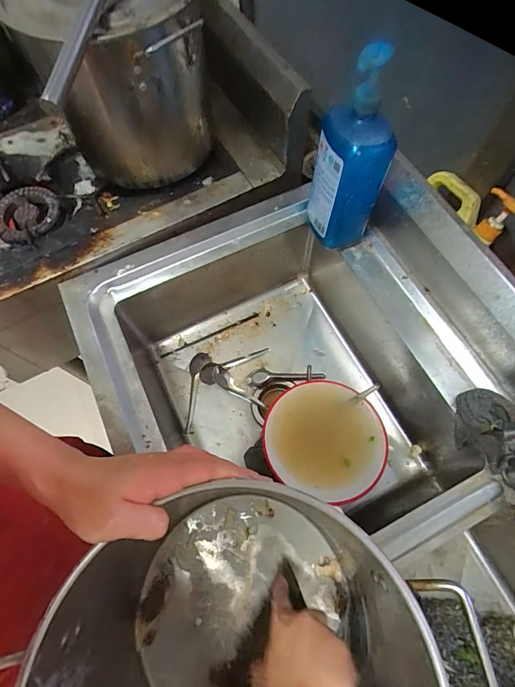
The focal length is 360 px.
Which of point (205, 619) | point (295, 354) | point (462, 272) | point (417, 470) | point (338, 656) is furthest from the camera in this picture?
point (295, 354)

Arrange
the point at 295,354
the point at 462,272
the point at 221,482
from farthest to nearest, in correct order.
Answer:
the point at 295,354 > the point at 462,272 > the point at 221,482

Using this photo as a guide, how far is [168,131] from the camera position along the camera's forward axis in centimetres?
58.4

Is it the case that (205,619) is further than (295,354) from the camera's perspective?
No

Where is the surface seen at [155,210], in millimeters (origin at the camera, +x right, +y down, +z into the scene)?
(-186, -242, 652)

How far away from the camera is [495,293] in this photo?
0.495 m

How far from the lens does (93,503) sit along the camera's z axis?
0.825ft

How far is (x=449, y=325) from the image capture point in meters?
0.585

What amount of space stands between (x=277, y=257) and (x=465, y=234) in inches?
14.33

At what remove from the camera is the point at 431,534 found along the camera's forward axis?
0.476 meters

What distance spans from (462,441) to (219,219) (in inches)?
21.77

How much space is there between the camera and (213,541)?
47.4cm

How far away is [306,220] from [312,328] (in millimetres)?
246

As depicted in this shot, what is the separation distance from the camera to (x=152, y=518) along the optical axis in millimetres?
259

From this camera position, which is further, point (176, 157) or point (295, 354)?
point (295, 354)

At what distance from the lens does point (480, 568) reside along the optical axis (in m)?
0.617

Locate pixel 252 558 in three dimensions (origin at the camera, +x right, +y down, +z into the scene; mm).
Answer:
(-6, 279, 465)

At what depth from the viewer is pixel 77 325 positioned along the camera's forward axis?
0.599m

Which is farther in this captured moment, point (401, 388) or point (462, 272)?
point (401, 388)

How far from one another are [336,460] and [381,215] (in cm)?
42.3

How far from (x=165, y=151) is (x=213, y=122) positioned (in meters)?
0.247

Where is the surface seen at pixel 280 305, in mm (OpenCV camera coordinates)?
(53, -88, 831)

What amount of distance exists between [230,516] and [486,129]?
65.8 centimetres
